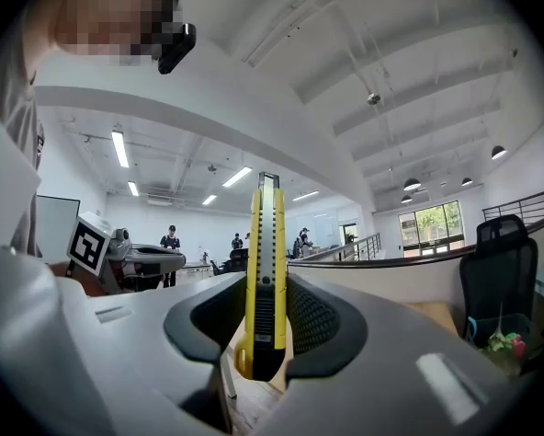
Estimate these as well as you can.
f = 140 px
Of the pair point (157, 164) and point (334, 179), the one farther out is point (157, 164).
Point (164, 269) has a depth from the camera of 0.2 m.
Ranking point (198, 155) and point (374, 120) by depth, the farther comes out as point (198, 155).
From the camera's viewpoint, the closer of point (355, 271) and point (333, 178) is point (355, 271).
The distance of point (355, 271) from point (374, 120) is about 3.8 m.
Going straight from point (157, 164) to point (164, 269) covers 4.7 m.
